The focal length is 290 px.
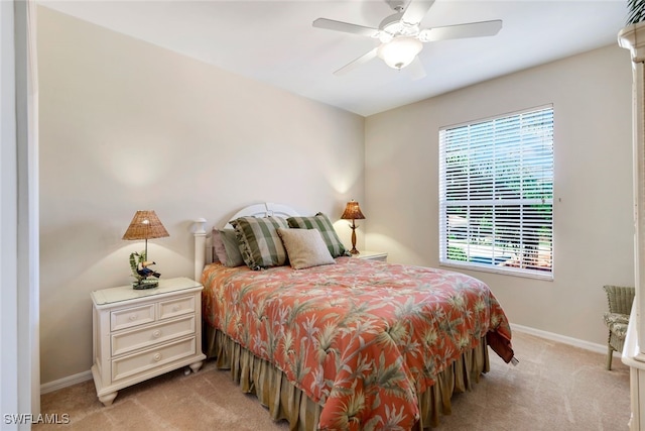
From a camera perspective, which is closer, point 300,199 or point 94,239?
point 94,239

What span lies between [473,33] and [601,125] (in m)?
1.72

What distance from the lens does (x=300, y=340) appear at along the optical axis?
5.03 feet

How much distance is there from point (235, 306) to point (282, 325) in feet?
1.96

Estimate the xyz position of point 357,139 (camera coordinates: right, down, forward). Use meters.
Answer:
(0.52, -1.14, 4.40)

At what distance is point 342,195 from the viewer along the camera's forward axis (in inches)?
165

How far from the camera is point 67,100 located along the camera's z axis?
6.99 ft

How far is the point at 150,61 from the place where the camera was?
2.51 m

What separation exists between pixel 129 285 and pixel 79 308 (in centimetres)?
34

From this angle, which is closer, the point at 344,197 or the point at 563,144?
the point at 563,144

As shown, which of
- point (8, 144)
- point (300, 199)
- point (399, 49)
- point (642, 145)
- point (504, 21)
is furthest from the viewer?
point (300, 199)

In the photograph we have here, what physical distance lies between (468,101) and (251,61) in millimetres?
2458

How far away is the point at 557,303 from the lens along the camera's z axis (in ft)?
9.29

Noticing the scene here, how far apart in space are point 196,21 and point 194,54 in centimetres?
51

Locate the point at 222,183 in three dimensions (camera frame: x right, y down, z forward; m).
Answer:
(-1.02, -0.33, 2.97)

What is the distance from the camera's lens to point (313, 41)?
2.47 meters

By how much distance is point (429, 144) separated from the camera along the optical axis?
376cm

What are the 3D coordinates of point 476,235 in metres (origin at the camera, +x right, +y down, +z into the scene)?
(1.80, 0.24, 3.42)

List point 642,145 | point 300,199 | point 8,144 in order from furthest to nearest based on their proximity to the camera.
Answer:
point 300,199 > point 642,145 > point 8,144

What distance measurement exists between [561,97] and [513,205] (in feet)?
3.59

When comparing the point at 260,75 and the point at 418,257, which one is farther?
the point at 418,257

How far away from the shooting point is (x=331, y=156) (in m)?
4.03

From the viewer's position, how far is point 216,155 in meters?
2.93
